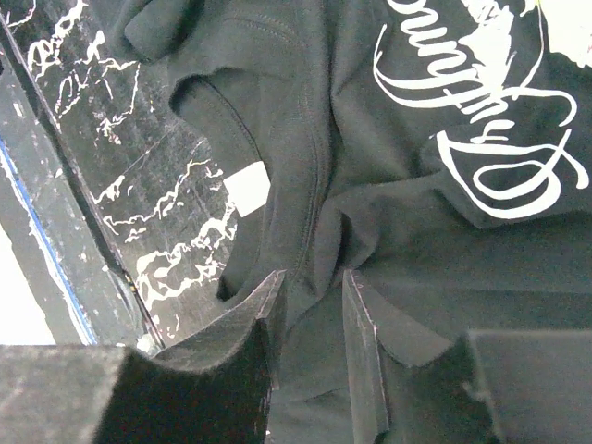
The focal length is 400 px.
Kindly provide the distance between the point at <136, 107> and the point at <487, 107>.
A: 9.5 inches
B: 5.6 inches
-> A
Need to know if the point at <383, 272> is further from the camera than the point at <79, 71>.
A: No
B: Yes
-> A
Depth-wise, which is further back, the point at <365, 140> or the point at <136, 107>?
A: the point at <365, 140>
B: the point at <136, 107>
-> B
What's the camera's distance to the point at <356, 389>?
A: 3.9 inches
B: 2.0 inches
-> A
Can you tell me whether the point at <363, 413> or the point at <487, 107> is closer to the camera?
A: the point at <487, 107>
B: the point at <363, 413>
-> B
